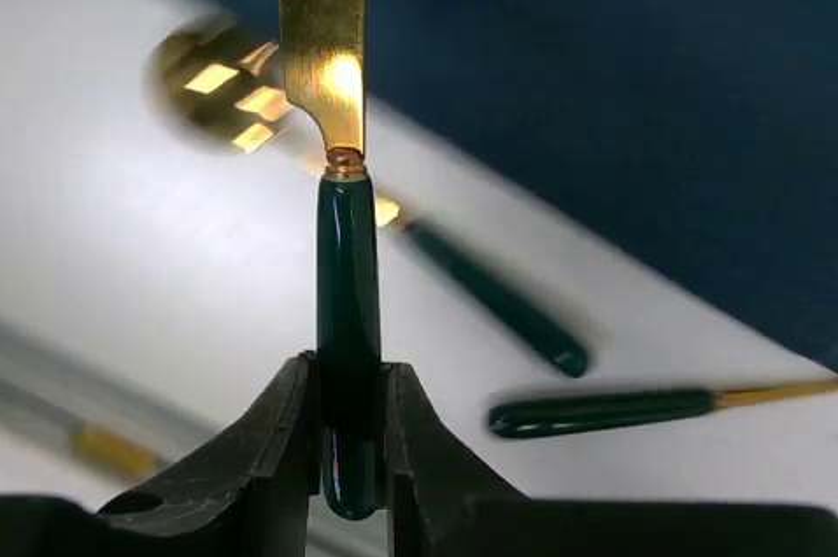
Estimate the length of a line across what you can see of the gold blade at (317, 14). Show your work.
Actual size ≈ 1.4 cm
Edge pixels: (281, 14), (363, 14)
Size in pixels = 363 - 281 = 82 px
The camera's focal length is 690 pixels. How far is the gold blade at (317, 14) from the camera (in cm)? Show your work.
Distance from the camera = focal length × actual size / size in pixels = 690 × 1.4 / 82 = 11.8 cm
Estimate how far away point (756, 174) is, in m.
0.221
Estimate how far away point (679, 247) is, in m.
0.234
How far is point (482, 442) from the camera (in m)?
0.277
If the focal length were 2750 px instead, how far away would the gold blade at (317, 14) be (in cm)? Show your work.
Distance from the camera = focal length × actual size / size in pixels = 2750 × 1.4 / 82 = 47.0 cm
